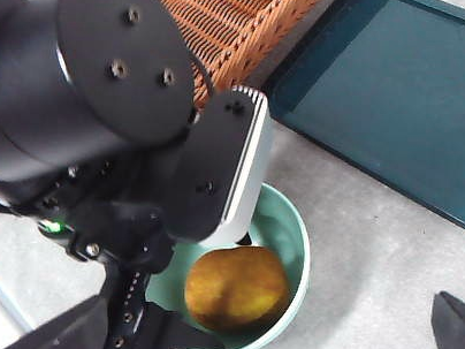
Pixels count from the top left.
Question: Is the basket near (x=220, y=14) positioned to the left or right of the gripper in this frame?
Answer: left

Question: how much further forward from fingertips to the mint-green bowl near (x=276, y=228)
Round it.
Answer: 0.22 m

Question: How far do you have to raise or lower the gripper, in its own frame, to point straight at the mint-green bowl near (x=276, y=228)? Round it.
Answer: down by 0.09 m

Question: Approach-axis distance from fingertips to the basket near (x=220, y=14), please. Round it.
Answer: 0.42 m

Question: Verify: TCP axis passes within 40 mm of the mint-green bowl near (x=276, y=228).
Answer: no

